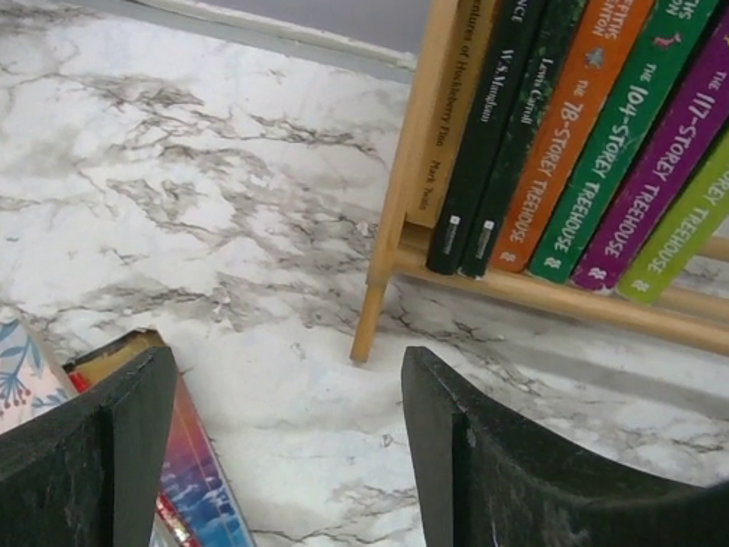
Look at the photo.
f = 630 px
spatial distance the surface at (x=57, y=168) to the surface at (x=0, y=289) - 0.104m
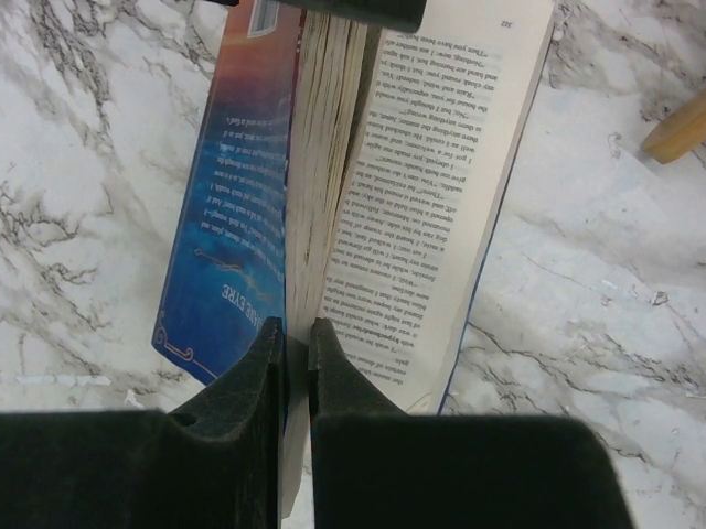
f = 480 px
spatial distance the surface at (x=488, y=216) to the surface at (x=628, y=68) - 0.095m
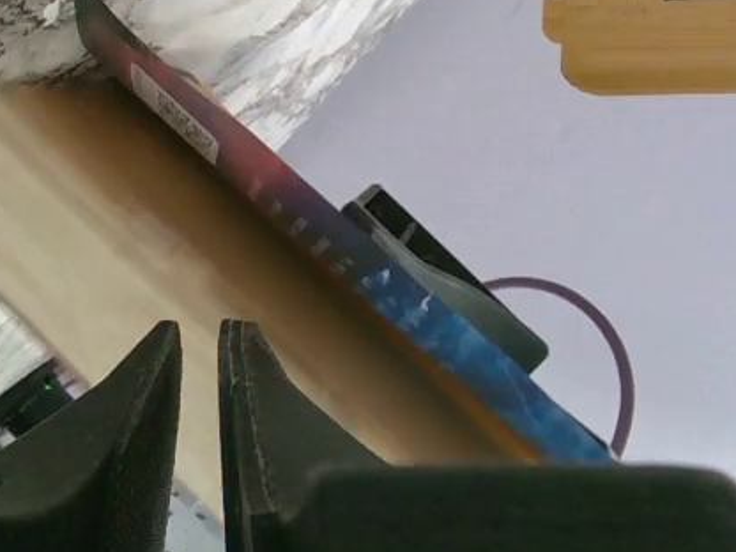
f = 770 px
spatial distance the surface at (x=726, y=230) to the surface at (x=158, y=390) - 0.814m
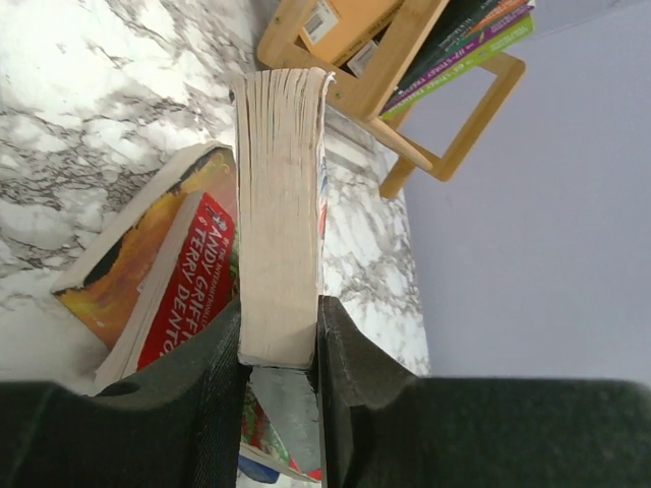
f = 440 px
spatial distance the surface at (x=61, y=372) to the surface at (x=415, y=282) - 0.701m
